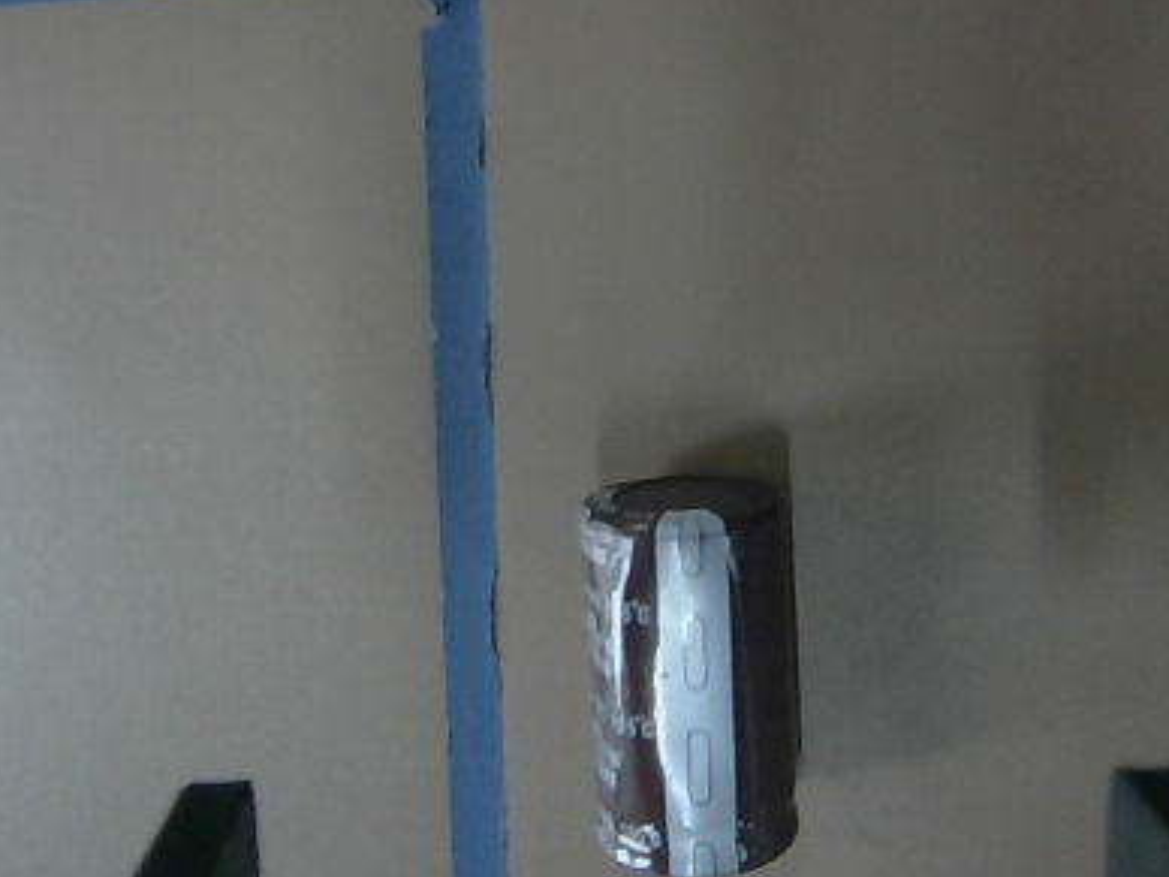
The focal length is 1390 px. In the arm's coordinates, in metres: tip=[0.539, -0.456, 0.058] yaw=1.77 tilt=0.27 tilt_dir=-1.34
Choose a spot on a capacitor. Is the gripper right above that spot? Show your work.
Capacitor: pixel (697, 682)
Going straight down, the gripper lands at: (717, 701)
Offset right in the image ≈ -0.003 m
Offset up in the image ≈ 0.003 m
Image right, in the arm's axes = (cos(yaw), sin(yaw)) = (cos(1.77), sin(1.77)) = (-0.198, 0.980)
Image up, in the arm's axes = (-sin(yaw), cos(yaw)) = (-0.980, -0.198)
Move = offset right * image right + offset up * image up = -0.003 * (-0.198, 0.980) + 0.003 * (-0.980, -0.198) = (-0.002, -0.004) m
Goal = tip + move = (0.539, -0.456) + (-0.002, -0.004) = (0.537, -0.460) m
Distance to move = sqrt((-0.002)^2 + (-0.004)^2) = 0.004 m
Lined up (within 0.02 m)? 0.004 < 0.02, so yes
